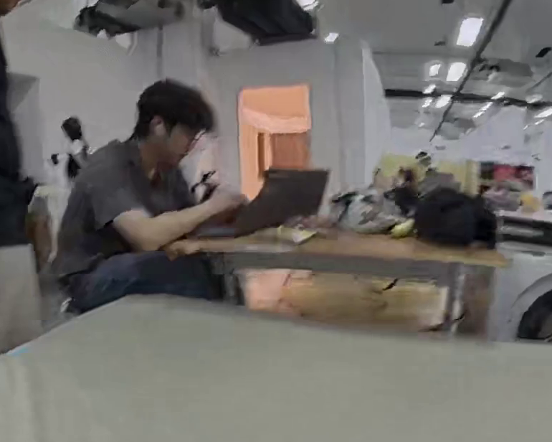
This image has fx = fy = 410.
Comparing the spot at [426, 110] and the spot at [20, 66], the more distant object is the spot at [426, 110].
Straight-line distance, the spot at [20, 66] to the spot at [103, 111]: 1.39 m.
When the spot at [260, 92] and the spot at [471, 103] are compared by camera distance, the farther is the spot at [471, 103].
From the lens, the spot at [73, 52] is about 4.67 m away.
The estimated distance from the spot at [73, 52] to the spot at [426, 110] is 6.10 m.
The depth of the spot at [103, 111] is 5.15 m.
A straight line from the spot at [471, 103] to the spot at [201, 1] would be 5.27 m long.
